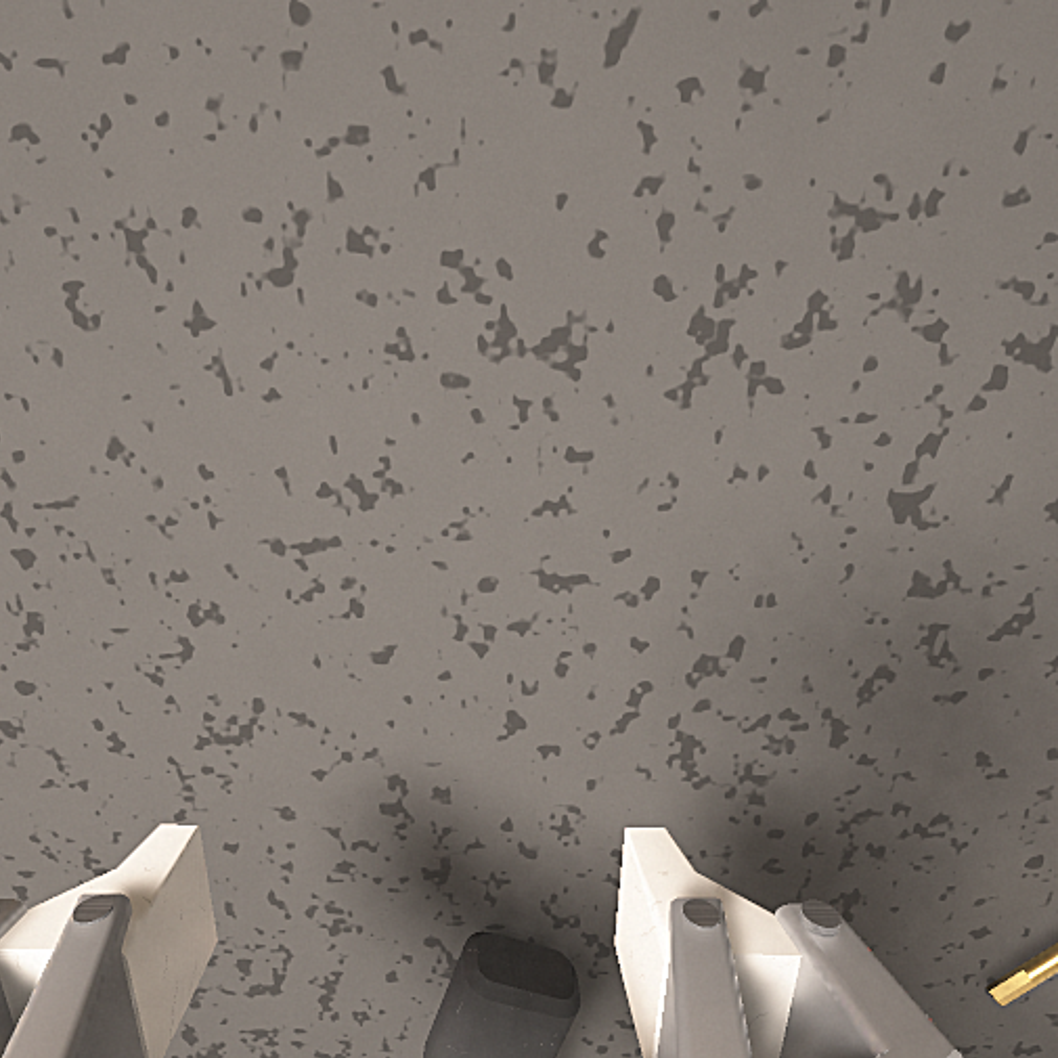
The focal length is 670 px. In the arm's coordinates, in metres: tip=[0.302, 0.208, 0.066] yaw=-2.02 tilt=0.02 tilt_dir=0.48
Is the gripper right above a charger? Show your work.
Charger: at (499, 1027)
Where the gripper would land: (436, 726)
Error right in the picture ≈ 0.015 m
Error up in the picture ≈ -0.070 m
Picture right, in the arm's axes = (cos(yaw), sin(yaw)) = (cos(-2.02), sin(-2.02)) = (-0.434, -0.901)
Picture up, in the arm's axes = (-sin(yaw), cos(yaw)) = (0.901, -0.434)
Move = error right * picture right + error up * picture up = 0.015 * (-0.434, -0.901) + (-0.070) * (0.901, -0.434) = (-0.070, 0.017) m
Goal = tip + move = (0.302, 0.208) + (-0.070, 0.017) = (0.232, 0.225) m
Distance to move = sqrt((-0.070)^2 + 0.017^2) = 0.072 m
Lined up (within 0.02 m)? 0.072 >= 0.02, so no
